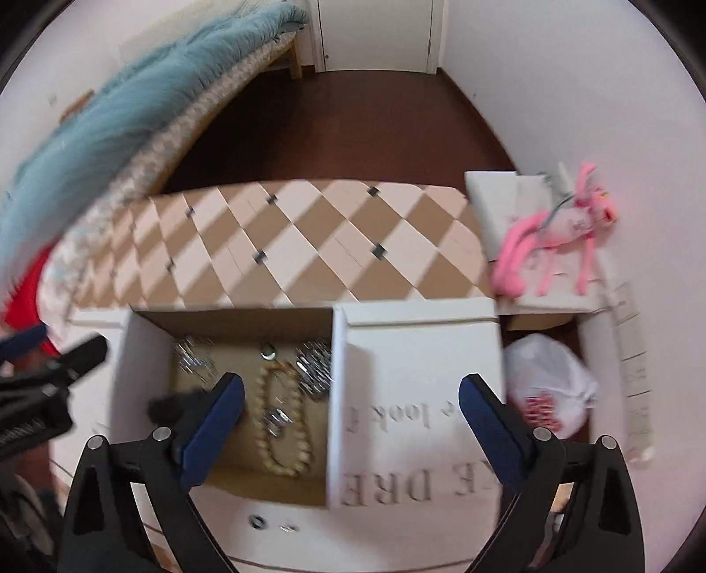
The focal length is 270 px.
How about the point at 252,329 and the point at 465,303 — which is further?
the point at 465,303

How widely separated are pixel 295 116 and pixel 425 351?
1.499m

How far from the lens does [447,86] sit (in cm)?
142.4

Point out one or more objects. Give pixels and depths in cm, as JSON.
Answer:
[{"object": "tiny stud", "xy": [288, 527], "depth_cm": 16.2}]

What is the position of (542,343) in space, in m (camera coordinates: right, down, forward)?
(0.476, 0.108, 0.551)

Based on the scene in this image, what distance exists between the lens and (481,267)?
25.5 cm

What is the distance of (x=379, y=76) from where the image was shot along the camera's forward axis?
1.486 meters

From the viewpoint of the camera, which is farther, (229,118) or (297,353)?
(229,118)

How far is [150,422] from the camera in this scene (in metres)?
0.177

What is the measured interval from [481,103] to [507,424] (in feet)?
5.238

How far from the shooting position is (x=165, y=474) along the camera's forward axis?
4.7 centimetres

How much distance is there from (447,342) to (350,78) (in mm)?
2060

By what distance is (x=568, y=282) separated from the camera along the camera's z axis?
20.30 inches

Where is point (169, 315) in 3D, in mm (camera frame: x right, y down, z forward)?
(-145, 13, 182)

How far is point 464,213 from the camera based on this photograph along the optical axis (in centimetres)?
28.7

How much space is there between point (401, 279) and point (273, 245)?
0.448 feet

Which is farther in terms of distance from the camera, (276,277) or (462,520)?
(276,277)

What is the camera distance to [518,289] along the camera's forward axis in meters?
0.442
